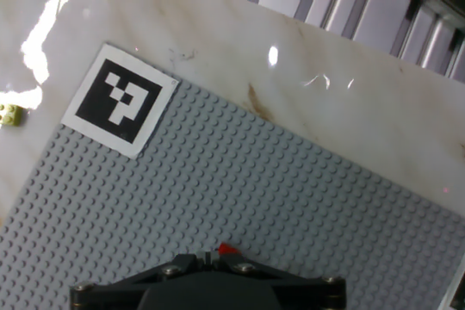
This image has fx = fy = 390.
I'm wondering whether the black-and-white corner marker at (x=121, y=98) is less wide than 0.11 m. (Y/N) Y.
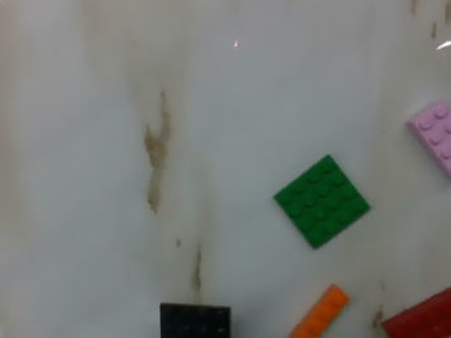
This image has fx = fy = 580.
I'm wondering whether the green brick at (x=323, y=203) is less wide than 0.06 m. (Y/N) Y.
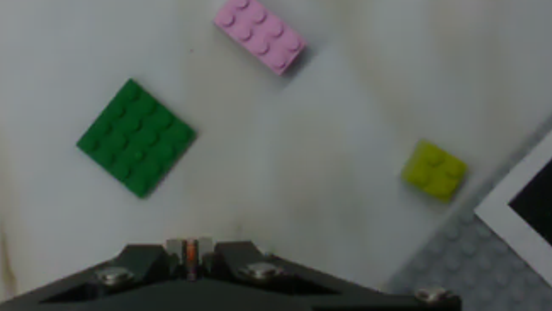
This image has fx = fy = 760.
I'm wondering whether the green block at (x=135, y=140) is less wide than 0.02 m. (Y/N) N.
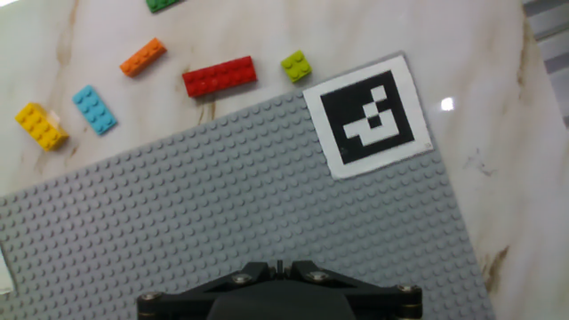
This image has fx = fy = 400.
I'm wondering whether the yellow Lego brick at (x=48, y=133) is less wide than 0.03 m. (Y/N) Y.
